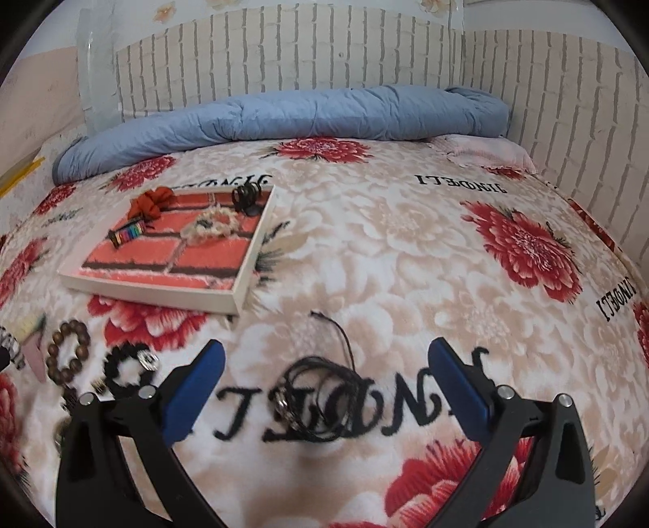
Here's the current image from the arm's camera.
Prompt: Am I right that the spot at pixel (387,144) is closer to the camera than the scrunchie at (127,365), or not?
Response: no

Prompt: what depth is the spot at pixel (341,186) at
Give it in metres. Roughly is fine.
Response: 0.44 m

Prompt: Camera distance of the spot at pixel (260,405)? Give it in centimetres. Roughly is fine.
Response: 17 cm

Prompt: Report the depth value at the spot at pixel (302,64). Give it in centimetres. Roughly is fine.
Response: 88 cm

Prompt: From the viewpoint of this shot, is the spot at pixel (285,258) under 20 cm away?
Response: no

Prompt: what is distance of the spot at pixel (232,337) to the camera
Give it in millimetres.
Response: 223 mm

